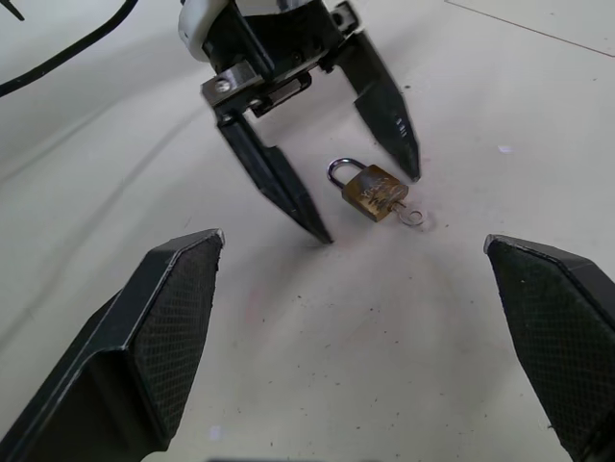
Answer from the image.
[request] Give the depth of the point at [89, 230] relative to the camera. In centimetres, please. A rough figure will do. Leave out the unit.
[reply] 21
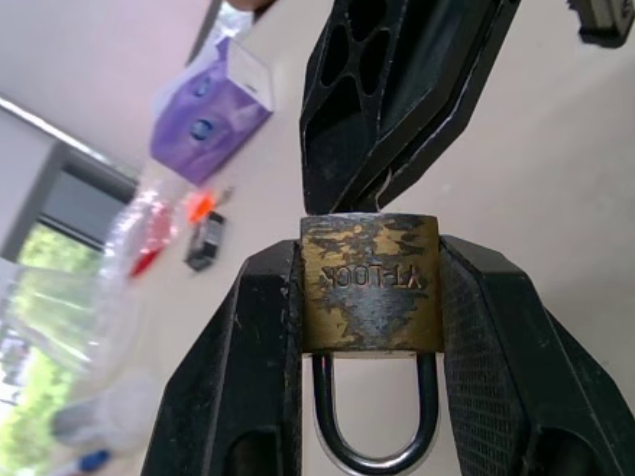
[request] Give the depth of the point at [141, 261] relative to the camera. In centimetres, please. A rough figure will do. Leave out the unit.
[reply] 57
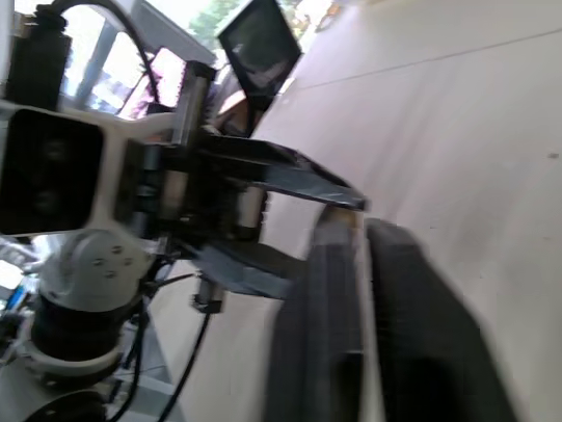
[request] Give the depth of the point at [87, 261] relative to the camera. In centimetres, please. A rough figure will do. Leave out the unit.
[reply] 22
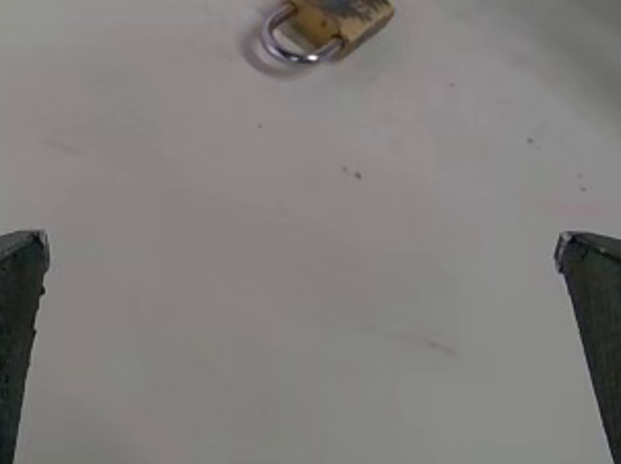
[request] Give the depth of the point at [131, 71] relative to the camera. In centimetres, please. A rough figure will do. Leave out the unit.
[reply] 19
